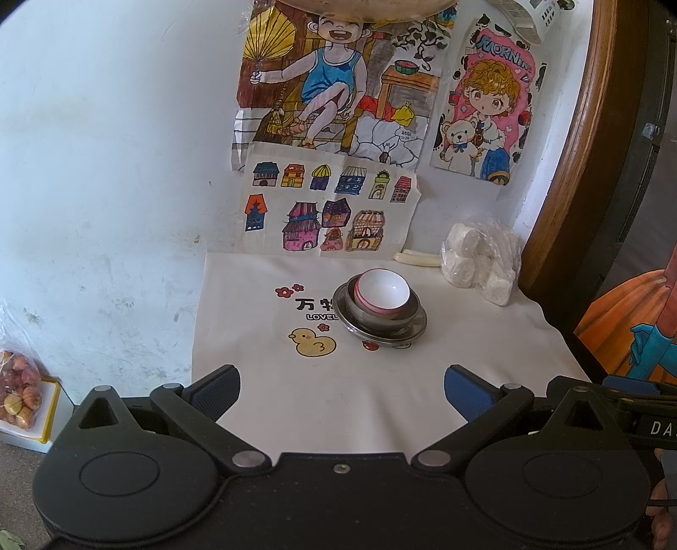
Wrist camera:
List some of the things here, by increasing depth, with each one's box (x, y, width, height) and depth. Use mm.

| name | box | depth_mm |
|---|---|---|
| metal bowl | [345, 275, 76, 61] | 475 |
| cartoon boy poster | [232, 0, 224, 170] | 497 |
| white bowl | [355, 269, 55, 47] | 509 |
| metal plate | [333, 283, 94, 64] | 513 |
| colorful drawing of houses | [253, 162, 27, 25] | 550 |
| colorful drawing of houses | [281, 164, 24, 24] | 566 |
| pink cartoon poster | [431, 14, 115, 171] | 574 |
| colorful drawing of houses | [310, 165, 21, 26] | 582 |
| colorful drawing of houses | [245, 194, 22, 37] | 590 |
| colorful drawing of houses | [335, 166, 32, 29] | 603 |
| colorful drawing of houses | [369, 170, 21, 29] | 632 |
| colorful drawing of houses | [390, 176, 22, 27] | 639 |
| colorful drawing of houses | [322, 198, 29, 30] | 641 |
| colorful drawing of houses | [282, 202, 38, 49] | 646 |
| colorful drawing of houses | [320, 227, 23, 24] | 680 |
| colorful drawing of houses | [345, 210, 40, 41] | 687 |

